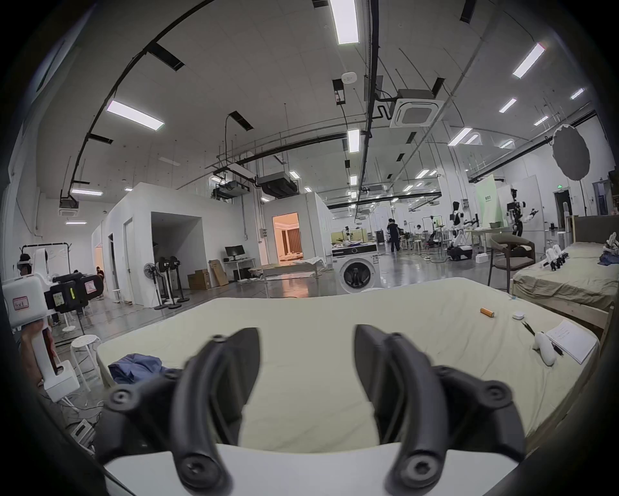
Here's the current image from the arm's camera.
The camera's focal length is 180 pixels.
Checking the spot at (x=216, y=221) against the spot at (x=443, y=276), the farther from the camera turns out to be the spot at (x=216, y=221).
In the comparison between the spot at (x=270, y=110) and the spot at (x=313, y=309), the closer to the camera is the spot at (x=313, y=309).
Measured point to point, the spot at (x=216, y=221) and the spot at (x=432, y=277) are 668cm apart.
Between the spot at (x=182, y=176) and the spot at (x=431, y=321), the one more in the foreground is the spot at (x=431, y=321).
The 3D distance between the spot at (x=313, y=309) and the spot at (x=443, y=276) comes to 326cm.
Measured from the camera, the spot at (x=432, y=277) is 307cm away.
In the real scene, the spot at (x=182, y=176) and the spot at (x=431, y=321) are separated by 1038cm, point to point.
